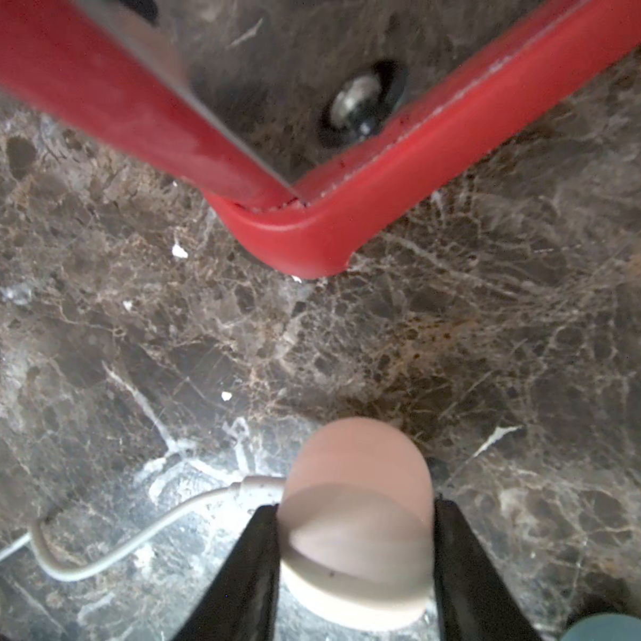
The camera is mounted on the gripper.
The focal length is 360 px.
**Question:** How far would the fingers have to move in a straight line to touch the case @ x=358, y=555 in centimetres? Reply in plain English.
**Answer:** Measured from the fingertips, the case @ x=358, y=555 is 1.4 cm away.

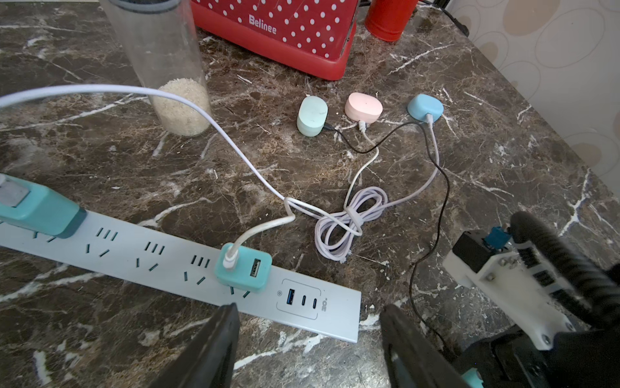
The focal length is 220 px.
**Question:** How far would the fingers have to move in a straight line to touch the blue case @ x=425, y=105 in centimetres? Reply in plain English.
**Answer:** Measured from the fingertips, the blue case @ x=425, y=105 is 40.2 cm away.

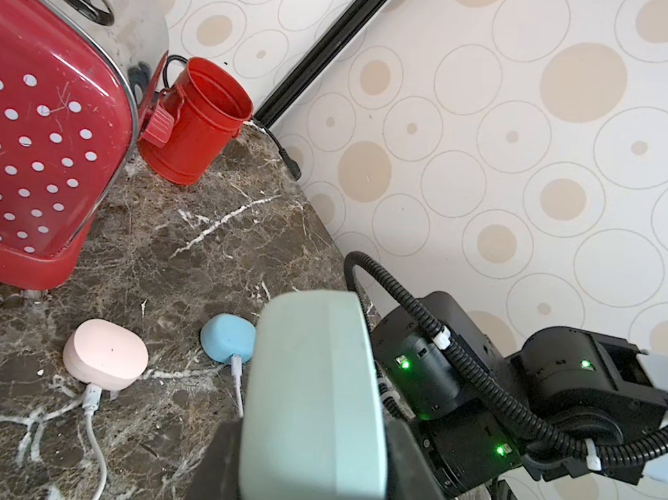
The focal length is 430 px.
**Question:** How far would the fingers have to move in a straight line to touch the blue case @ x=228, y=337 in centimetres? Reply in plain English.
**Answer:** Measured from the fingertips, the blue case @ x=228, y=337 is 33.7 cm away.

